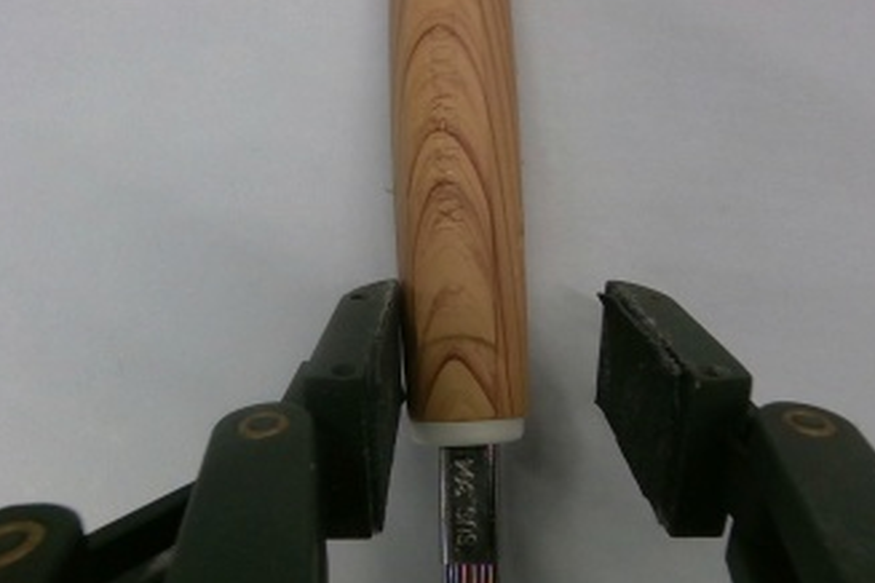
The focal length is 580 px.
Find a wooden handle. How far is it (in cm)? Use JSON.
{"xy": [458, 201], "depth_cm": 8.8}
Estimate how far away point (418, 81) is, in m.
0.102
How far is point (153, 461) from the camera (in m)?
0.120
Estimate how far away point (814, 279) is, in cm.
11.4
